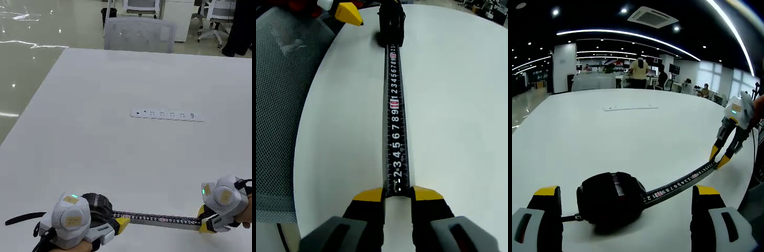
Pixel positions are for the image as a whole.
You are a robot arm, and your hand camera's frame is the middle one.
**Question:** How far from the camera would you say the surface at (x=427, y=131) is?
(A) 0.146 m
(B) 0.064 m
(C) 0.096 m
**Answer:** A

**Question:** I want to know how far the blade seen at (x=395, y=116) is from the surface at (x=499, y=186).
(A) 0.170 m
(B) 0.288 m
**Answer:** A

**Question:** what depth is the blade seen at (x=395, y=116) at
(A) 0.147 m
(B) 0.235 m
**Answer:** A

**Question:** distance from camera to the surface at (x=351, y=148)?
(A) 0.152 m
(B) 0.466 m
(C) 0.267 m
**Answer:** A

**Question:** How far into the scene is the surface at (x=462, y=164), counting from the camera?
(A) 0.124 m
(B) 0.240 m
(C) 0.466 m
**Answer:** A

**Question:** Work out how far the surface at (x=499, y=186) is from the camera's viewpoint.
(A) 0.221 m
(B) 0.100 m
(C) 0.149 m
(D) 0.329 m
**Answer:** B

**Question:** How far off is the surface at (x=401, y=99) from the surface at (x=427, y=131)?
(A) 0.028 m
(B) 0.090 m
(C) 0.050 m
**Answer:** C

